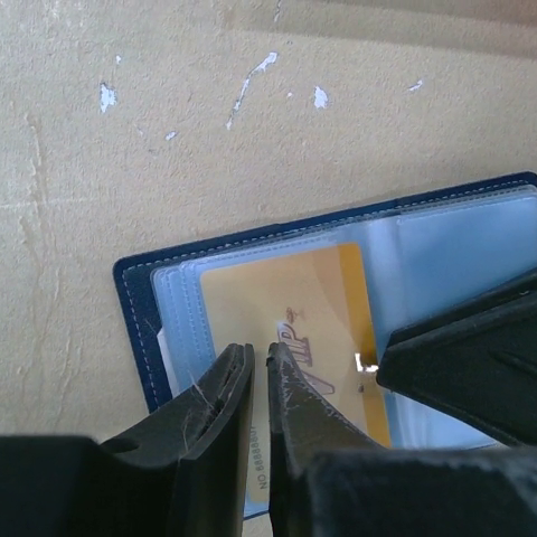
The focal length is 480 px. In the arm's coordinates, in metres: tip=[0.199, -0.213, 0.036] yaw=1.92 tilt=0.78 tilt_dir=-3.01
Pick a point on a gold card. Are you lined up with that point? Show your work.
Gold card: at (289, 299)
Spot straight below the gripper: (248, 337)
Error right in the image ≈ 0.012 m
Error up in the image ≈ 0.015 m
Image right, in the arm's axes = (cos(yaw), sin(yaw)) = (cos(1.92), sin(1.92)) = (-0.342, 0.940)
Image up, in the arm's axes = (-sin(yaw), cos(yaw)) = (-0.940, -0.342)
Move = error right × image right + error up × image up = 0.012 × (-0.342, 0.940) + 0.015 × (-0.940, -0.342) = (-0.018, 0.006) m
Target = tip + move = (0.199, -0.213) + (-0.018, 0.006) = (0.181, -0.207) m
Distance to move = √((-0.018)² + 0.006²) = 0.019 m
Lined up (within 0.02 m)? 0.019 < 0.02, so yes
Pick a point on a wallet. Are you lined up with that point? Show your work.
Wallet: at (318, 282)
Spot straight below the gripper: (248, 337)
Error right in the image ≈ 0.022 m
Error up in the image ≈ 0.021 m
Image right, in the arm's axes = (cos(yaw), sin(yaw)) = (cos(1.92), sin(1.92)) = (-0.342, 0.940)
Image up, in the arm's axes = (-sin(yaw), cos(yaw)) = (-0.940, -0.342)
Move = error right × image right + error up × image up = 0.022 × (-0.342, 0.940) + 0.021 × (-0.940, -0.342) = (-0.027, 0.013) m
Target = tip + move = (0.199, -0.213) + (-0.027, 0.013) = (0.172, -0.200) m
Distance to move = √((-0.027)² + 0.013²) = 0.030 m
Lined up (within 0.02 m)? 0.030 ≥ 0.02, so no
